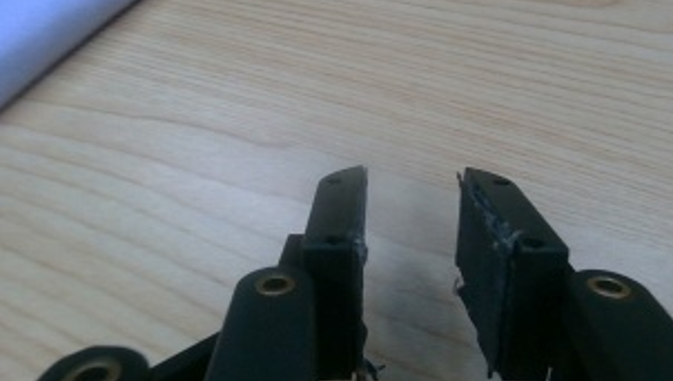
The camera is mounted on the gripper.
From the look of it, the surface at (88, 99) is 0.158 metres from the camera.
In the real scene, the surface at (415, 119) and the surface at (324, 72) are separated by 0.035 metres, point to point.
The camera is separated from the surface at (159, 270) by 0.126 metres.
Along the camera's viewing axis, the surface at (188, 179) is 0.139 metres out.
